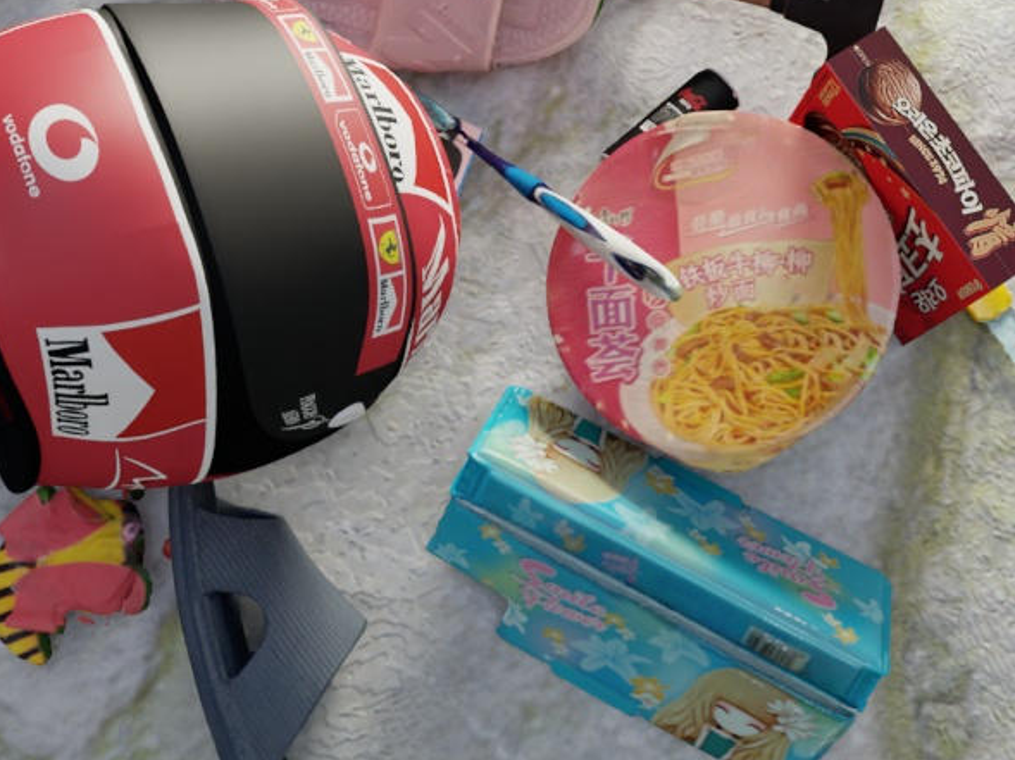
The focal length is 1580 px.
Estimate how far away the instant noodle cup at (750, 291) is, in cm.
82.2
